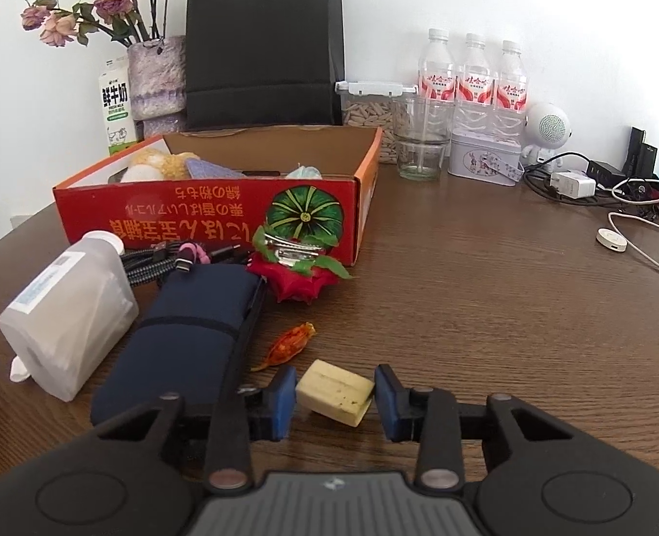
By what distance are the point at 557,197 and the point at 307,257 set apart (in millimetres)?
400

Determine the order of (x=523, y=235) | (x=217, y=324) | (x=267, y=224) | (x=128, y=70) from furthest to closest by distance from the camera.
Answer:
(x=128, y=70) > (x=523, y=235) > (x=267, y=224) > (x=217, y=324)

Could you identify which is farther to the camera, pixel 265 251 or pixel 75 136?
pixel 75 136

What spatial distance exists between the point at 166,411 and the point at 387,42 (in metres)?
0.631

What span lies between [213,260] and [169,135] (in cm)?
33.2

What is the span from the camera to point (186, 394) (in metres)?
0.141

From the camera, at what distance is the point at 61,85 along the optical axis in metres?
0.656

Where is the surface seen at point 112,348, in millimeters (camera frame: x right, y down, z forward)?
(-141, 50, 199)

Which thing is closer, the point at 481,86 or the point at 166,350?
the point at 166,350

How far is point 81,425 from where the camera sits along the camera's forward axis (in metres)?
0.150

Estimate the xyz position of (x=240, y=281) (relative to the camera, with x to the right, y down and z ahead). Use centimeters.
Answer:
(-5.5, 0.8, 21.7)

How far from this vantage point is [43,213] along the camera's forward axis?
454mm

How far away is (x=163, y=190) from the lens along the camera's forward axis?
27.1cm

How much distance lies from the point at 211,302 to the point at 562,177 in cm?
51.2

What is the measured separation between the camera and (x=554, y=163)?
1.694ft

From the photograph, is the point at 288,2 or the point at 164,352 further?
the point at 288,2

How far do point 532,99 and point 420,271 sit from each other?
47.8 centimetres

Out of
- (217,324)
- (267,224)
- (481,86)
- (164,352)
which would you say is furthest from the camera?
(481,86)

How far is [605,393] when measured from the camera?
6.33 inches

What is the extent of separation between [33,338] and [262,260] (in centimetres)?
14.9

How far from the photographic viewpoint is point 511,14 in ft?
1.450

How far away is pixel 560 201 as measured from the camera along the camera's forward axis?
1.397ft

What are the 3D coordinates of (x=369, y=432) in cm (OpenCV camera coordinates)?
(1.9, 7.8, 15.7)
